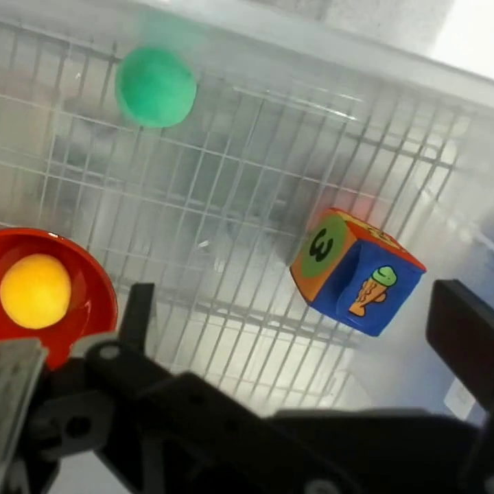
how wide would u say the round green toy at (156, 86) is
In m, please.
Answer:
0.062
